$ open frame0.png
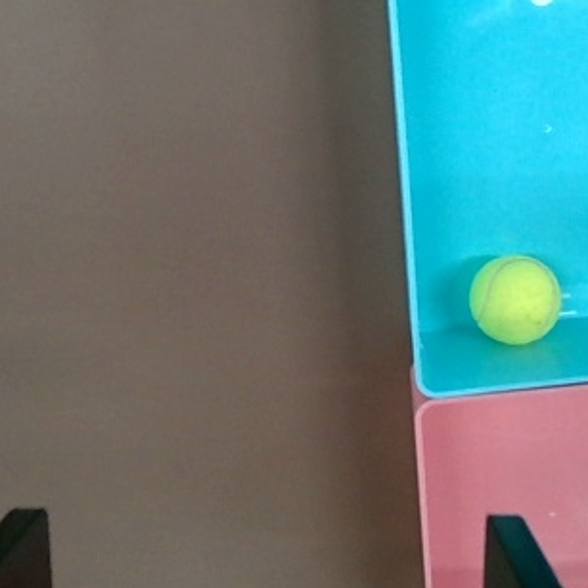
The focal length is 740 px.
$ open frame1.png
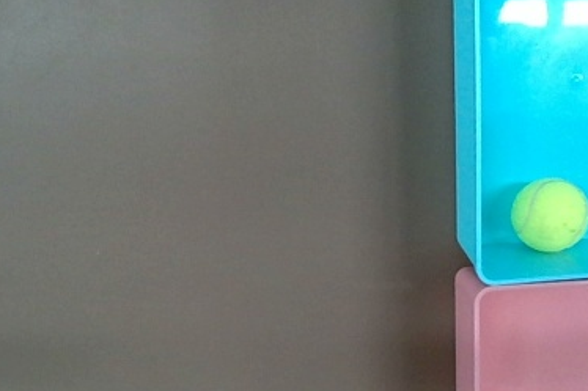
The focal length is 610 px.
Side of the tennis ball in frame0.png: right.
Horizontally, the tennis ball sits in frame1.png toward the right.
